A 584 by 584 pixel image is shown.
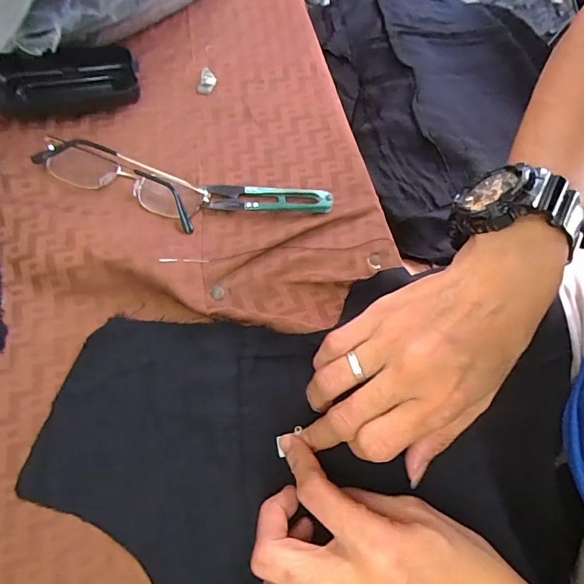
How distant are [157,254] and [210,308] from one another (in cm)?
5.5

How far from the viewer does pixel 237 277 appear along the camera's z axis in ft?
1.045

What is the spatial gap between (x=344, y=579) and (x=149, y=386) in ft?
0.514

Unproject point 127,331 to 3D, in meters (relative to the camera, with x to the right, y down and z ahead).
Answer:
(-0.110, 0.027, 0.293)

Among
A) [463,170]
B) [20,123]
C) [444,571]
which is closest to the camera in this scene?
[444,571]

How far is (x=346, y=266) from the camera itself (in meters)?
0.331

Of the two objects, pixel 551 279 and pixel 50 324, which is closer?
pixel 551 279

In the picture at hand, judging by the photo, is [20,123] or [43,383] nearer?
[43,383]

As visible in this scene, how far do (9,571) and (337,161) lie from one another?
349 millimetres

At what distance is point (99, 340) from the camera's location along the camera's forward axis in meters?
0.288

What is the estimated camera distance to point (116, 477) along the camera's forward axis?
0.260 metres

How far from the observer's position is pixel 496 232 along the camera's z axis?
24.8 cm

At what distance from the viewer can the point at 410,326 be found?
0.233 m

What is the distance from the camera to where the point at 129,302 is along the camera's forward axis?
0.300 meters

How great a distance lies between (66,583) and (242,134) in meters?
0.330

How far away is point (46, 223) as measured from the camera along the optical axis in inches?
12.21

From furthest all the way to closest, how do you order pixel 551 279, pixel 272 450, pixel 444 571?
1. pixel 272 450
2. pixel 551 279
3. pixel 444 571

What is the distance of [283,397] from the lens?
28.6 cm

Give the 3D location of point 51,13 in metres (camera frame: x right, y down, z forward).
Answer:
(-0.163, -0.189, 0.298)

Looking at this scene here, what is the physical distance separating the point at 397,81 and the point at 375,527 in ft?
1.607

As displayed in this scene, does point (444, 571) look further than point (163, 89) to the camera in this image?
No

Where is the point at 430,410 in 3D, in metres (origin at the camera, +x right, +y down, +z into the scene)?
(0.069, 0.059, 0.219)

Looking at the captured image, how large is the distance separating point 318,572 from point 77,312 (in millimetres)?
216
